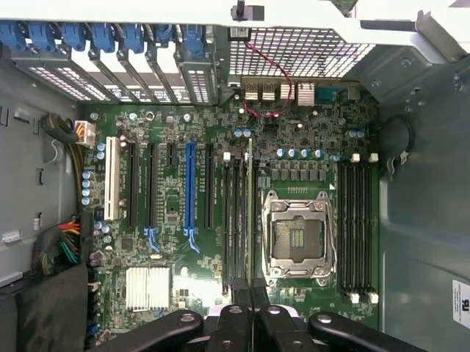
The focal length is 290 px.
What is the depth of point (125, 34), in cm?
19.5
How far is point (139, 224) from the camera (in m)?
0.312
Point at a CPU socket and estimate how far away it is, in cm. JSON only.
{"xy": [299, 249], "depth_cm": 31.4}
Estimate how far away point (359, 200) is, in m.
0.319
